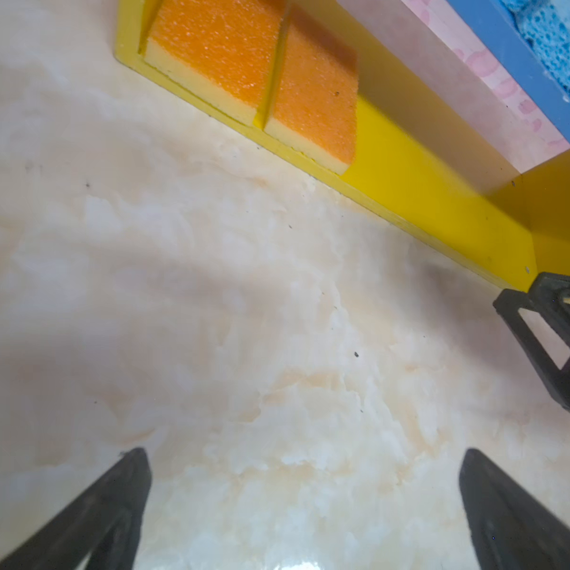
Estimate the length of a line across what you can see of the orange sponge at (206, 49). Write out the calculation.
Actual size ~ 7.7 cm
Endpoints: (148, 37), (272, 63)
Size in pixels = sqrt((272 - 148)**2 + (63 - 37)**2) = 127 px
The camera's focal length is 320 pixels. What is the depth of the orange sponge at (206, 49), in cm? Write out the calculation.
Depth = focal length * actual size / size in pixels = 320 * 7.7 / 127 = 19.4 cm
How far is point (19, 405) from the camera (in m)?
0.132
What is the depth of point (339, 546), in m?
0.192
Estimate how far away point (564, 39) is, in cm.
15.7
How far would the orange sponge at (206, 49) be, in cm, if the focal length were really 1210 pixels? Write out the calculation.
Depth = focal length * actual size / size in pixels = 1210 * 7.7 / 127 = 73.4 cm
